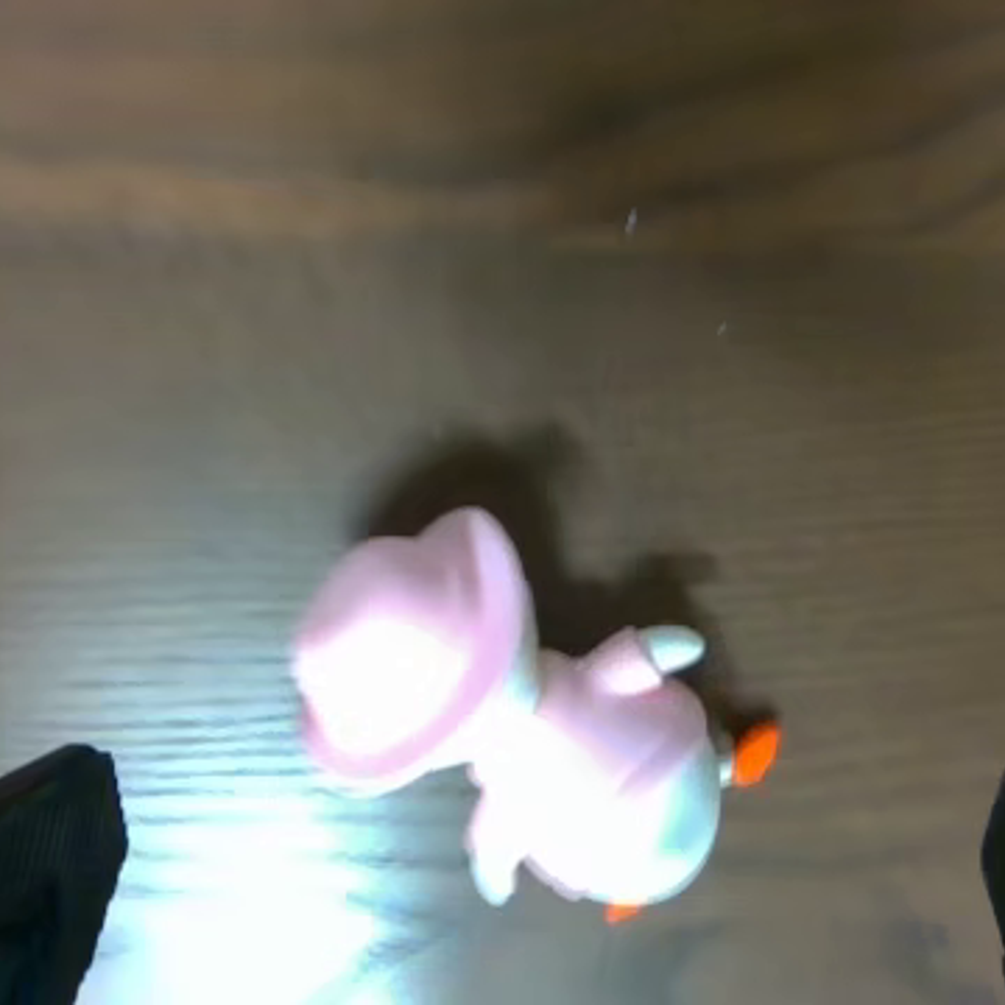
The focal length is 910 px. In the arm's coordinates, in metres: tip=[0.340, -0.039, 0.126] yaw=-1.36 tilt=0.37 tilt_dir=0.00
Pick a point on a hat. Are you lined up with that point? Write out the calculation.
Hat: pixel (408, 643)
Spot straight below the gripper: (505, 642)
Error right in the image ≈ -0.019 m
Error up in the image ≈ 0.000 m
Image right, in the arm's axes = (cos(yaw), sin(yaw)) = (cos(-1.36), sin(-1.36)) = (0.209, -0.978)
Image up, in the arm's axes = (-sin(yaw), cos(yaw)) = (0.978, 0.209)
Move = error right · image right + error up · image up = -0.019 · (0.209, -0.978) + 0.000 · (0.978, 0.209) = (-0.004, 0.019) m
Goal = tip + move = (0.340, -0.039) + (-0.004, 0.019) = (0.336, -0.020) m
Length of the move = √((-0.004)² + 0.019²) = 0.019 m
Lined up (within 0.02 m)? 0.019 < 0.02, so yes
